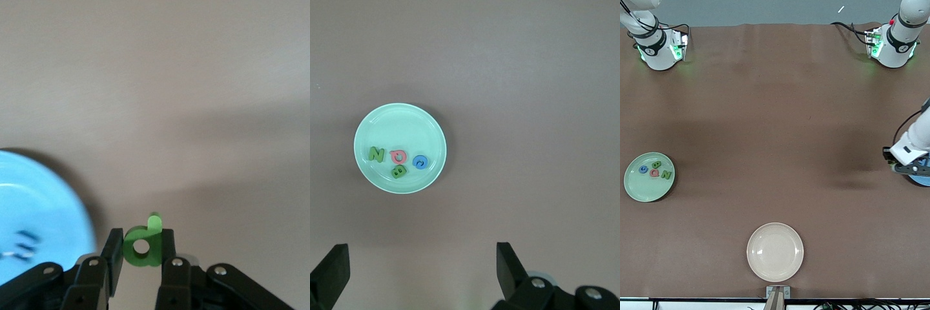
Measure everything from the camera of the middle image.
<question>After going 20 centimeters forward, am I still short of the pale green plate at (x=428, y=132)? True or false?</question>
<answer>true</answer>
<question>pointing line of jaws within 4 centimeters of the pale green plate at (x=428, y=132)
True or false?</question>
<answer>false</answer>
